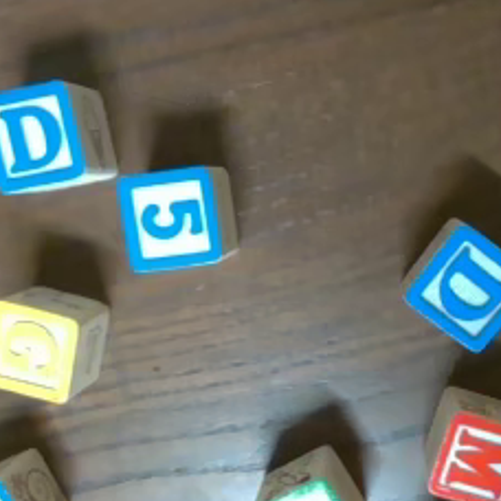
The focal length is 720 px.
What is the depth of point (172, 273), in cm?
25.9
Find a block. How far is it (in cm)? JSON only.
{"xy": [47, 335], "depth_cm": 23.6}
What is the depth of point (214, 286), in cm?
25.9
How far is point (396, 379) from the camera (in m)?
0.261
